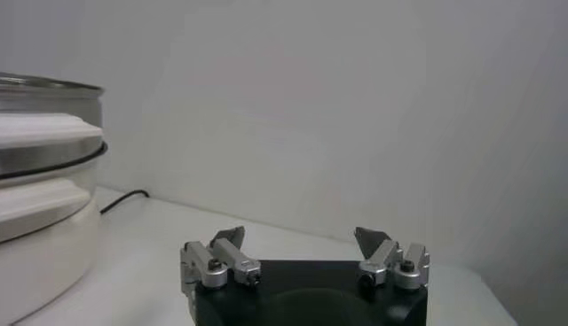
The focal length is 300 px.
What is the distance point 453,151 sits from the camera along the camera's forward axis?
1.529ft

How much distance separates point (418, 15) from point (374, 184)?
0.27 m

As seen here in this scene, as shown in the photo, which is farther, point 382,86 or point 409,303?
point 382,86

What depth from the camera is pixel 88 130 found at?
0.25 metres

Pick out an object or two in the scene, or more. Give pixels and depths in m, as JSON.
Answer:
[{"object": "steamer", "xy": [40, 178], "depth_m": 0.250}]

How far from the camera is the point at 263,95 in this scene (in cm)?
51.8

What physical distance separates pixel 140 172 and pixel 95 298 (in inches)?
13.47

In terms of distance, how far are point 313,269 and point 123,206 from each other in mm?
505

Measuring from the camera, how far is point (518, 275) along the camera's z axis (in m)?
0.49

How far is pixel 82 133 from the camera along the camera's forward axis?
0.24m

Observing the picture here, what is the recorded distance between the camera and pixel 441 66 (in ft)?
1.46

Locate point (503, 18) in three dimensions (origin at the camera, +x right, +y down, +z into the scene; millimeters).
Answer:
(308, -211, 415)

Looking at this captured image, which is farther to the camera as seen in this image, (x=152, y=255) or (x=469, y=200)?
(x=469, y=200)

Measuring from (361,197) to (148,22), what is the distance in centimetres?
50.6

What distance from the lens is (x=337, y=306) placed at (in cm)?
12.9

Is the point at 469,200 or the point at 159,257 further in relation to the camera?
the point at 469,200

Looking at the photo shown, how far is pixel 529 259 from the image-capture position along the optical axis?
47.6 centimetres

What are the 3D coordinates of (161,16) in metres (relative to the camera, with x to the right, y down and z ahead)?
(-0.232, -0.276, 0.537)
